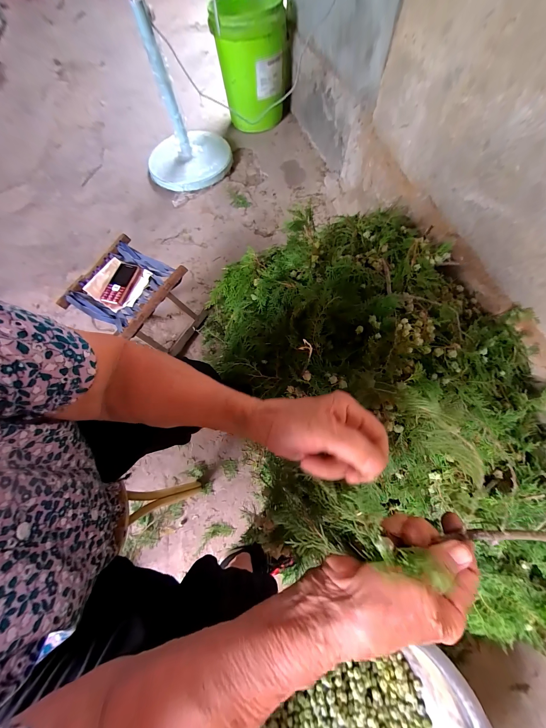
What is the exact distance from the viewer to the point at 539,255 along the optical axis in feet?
1.575

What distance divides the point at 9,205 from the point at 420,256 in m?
1.594

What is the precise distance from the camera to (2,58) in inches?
55.05

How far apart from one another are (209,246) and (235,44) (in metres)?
0.766

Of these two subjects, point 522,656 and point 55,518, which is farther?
point 522,656

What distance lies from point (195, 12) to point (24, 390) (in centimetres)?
219.2

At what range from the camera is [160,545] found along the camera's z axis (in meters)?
0.614

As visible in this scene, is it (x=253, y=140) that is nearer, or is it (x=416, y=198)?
(x=416, y=198)

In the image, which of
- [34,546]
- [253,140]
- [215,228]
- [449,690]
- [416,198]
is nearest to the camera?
[34,546]

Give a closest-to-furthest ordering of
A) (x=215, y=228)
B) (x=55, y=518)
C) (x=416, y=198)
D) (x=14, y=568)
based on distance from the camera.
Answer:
(x=14, y=568)
(x=55, y=518)
(x=416, y=198)
(x=215, y=228)

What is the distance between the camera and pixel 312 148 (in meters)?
1.098

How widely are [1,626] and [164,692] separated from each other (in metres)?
0.123

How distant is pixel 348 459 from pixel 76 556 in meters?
0.293

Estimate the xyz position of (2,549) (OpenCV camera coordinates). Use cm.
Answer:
(-20.9, 14.4, 18.8)

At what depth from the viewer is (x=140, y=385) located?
0.252m

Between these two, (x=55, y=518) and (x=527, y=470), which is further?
(x=527, y=470)

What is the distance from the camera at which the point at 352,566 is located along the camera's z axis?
18.6cm

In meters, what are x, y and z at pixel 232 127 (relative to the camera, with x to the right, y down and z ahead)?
(-0.189, -1.105, 1.138)

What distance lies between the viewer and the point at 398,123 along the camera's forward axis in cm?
70.0

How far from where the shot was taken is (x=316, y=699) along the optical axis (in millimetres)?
474

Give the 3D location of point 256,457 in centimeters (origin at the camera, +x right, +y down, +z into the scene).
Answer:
(-4.7, 26.5, 69.0)

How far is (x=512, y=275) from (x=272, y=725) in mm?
1047

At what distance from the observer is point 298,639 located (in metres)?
0.166
